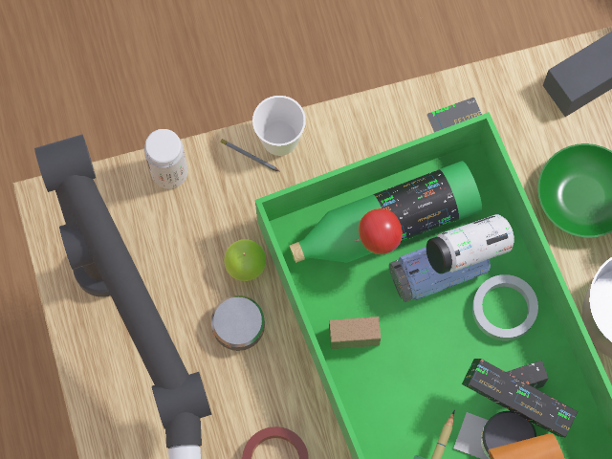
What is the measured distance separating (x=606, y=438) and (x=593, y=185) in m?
0.417

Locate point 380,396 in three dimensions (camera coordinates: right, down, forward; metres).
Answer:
(0.118, 0.265, 2.771)

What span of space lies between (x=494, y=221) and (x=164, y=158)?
1.726ft

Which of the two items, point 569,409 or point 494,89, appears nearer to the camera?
point 569,409

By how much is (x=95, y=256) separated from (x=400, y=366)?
1.728 feet

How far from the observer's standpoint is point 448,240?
268.2 cm

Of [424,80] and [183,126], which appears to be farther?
[183,126]

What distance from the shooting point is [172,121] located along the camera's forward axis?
3825 millimetres

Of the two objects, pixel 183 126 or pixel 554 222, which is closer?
pixel 554 222

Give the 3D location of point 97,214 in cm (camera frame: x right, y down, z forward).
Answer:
(-31.3, -2.2, 261.0)

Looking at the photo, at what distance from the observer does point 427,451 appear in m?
2.746

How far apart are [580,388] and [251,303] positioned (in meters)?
0.541

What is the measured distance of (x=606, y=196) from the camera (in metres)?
2.859

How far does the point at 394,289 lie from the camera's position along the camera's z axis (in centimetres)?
281.9

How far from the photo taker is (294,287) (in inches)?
106.29

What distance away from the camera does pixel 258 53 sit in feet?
12.694

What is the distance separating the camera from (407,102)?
114.55 inches
